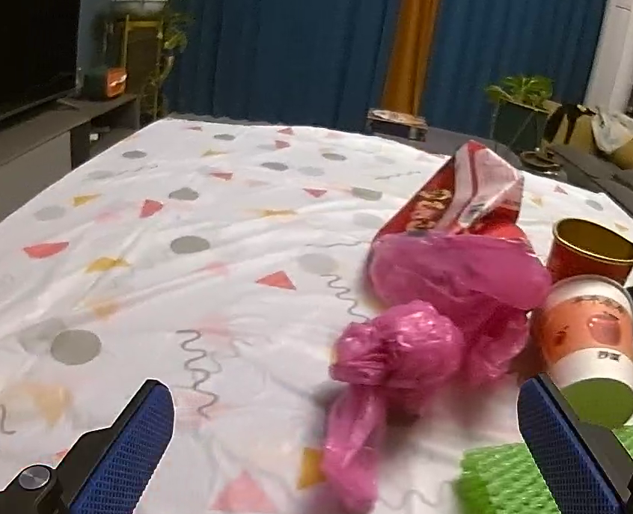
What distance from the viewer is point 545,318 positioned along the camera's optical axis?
0.828ft

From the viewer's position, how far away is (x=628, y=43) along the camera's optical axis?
247.3 cm

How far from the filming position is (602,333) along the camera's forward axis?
212mm

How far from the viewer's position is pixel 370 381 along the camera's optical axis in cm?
19.6

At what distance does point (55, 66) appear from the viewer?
158.6 cm

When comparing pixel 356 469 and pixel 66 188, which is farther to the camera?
pixel 66 188

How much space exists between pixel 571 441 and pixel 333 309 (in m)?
0.231

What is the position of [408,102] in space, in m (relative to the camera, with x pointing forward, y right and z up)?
(3.188, 0.664, 1.140)

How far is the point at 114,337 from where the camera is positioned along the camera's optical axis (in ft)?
0.816

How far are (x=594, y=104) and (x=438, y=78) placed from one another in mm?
1227

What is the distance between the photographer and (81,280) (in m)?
0.291

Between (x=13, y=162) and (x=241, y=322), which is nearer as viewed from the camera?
(x=241, y=322)

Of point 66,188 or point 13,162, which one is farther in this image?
point 13,162

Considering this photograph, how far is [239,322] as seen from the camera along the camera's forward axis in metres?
0.279

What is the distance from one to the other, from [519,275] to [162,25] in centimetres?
236.7

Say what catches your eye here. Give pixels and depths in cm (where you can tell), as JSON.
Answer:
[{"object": "red wrapper", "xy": [465, 197]}, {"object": "pink bag", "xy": [412, 354], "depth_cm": 19.2}, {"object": "green net", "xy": [517, 503]}]

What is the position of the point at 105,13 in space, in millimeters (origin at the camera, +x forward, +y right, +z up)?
(1962, -1127, 1266)

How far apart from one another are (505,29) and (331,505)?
3512 mm
